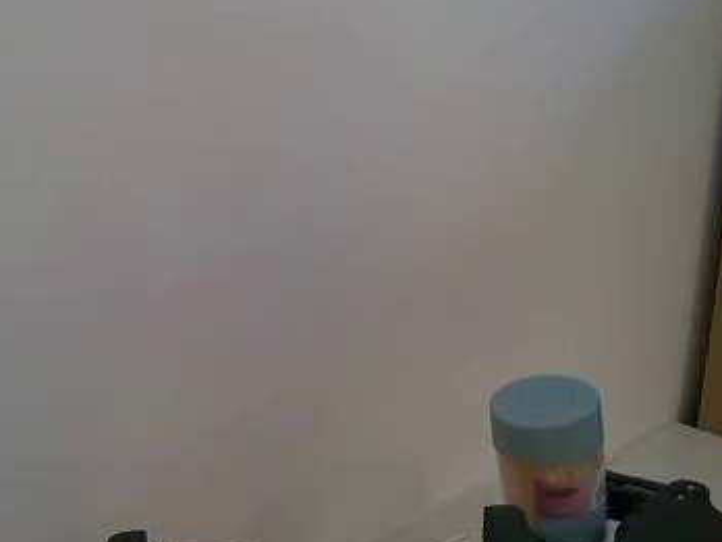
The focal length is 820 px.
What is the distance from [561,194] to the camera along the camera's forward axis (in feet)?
2.339

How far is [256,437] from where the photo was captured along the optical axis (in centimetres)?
53.1

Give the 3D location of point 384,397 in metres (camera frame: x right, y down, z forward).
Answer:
(0.017, 0.094, 0.611)

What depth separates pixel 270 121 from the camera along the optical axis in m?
0.488

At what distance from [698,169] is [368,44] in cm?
48.9

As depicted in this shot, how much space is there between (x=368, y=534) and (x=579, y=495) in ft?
0.928

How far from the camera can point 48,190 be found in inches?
15.78

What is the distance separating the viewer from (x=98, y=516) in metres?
0.457

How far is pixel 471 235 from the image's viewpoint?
2.110ft

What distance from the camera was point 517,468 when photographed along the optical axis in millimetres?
385

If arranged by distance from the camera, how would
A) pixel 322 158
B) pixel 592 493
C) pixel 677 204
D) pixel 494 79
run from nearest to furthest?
pixel 592 493
pixel 322 158
pixel 494 79
pixel 677 204

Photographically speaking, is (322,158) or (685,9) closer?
(322,158)

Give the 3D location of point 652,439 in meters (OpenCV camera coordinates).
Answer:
(0.313, 0.182, 0.913)

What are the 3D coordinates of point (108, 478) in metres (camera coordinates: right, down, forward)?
(-0.145, 0.119, 0.458)

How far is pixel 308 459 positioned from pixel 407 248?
16.6cm

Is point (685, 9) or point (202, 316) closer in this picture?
point (202, 316)

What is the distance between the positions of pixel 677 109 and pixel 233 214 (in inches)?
20.47

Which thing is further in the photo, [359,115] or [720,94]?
[720,94]

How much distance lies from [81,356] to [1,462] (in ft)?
0.224

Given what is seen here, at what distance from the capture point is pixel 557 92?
677mm

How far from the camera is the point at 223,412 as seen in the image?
0.507 metres

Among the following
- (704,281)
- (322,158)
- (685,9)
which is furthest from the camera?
(704,281)

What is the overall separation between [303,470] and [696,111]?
0.551 m
